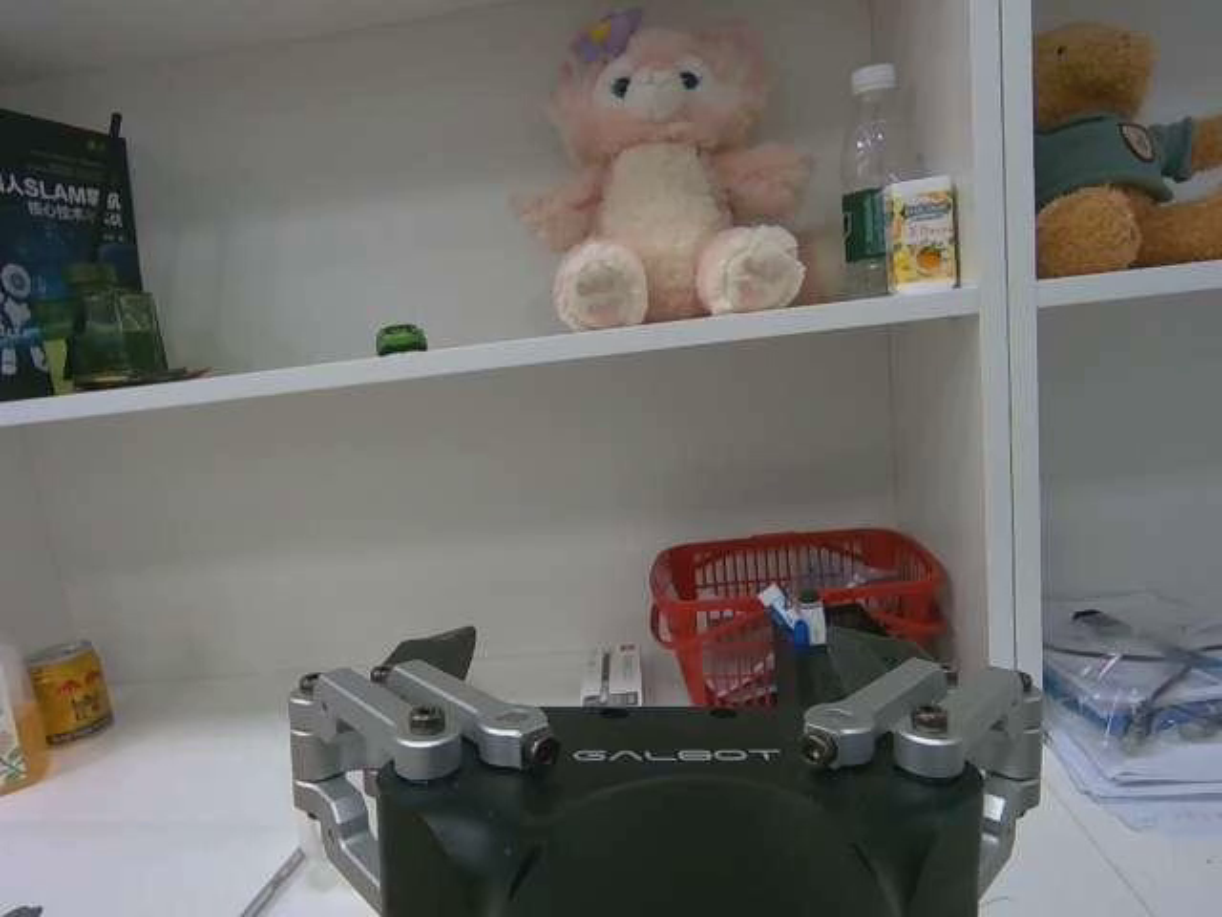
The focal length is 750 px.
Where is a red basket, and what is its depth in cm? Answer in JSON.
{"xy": [795, 608], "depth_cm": 57.8}
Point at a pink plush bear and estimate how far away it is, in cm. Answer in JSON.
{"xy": [665, 178], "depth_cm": 61.6}
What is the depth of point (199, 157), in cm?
77.7
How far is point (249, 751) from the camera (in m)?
0.70
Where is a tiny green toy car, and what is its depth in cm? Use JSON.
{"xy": [400, 339], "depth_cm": 59.6}
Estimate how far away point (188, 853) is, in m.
0.54
